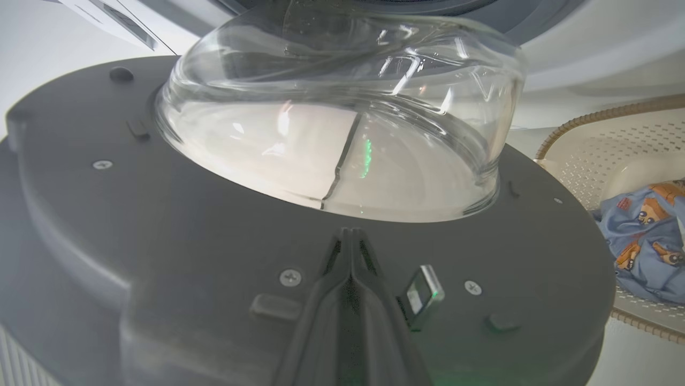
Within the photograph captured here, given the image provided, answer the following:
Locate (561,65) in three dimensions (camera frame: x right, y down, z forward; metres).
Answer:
(0.212, -0.122, 0.244)

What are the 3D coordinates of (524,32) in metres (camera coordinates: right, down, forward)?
(0.154, -0.134, 0.215)

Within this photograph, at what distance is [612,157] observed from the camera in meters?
0.372

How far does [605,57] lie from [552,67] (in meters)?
0.046

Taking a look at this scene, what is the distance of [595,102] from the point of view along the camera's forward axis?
0.291m

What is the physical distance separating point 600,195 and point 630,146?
0.082 meters

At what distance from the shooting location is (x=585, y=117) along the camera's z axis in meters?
0.329

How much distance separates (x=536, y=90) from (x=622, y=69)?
0.093 metres

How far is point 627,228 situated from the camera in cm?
32.2

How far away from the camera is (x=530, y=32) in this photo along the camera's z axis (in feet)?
0.694

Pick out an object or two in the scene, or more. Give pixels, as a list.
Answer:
- washing machine door [160,225]

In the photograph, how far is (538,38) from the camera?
216 millimetres

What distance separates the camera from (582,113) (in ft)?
1.124

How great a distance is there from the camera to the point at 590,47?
20.6cm

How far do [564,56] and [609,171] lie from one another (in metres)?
0.271
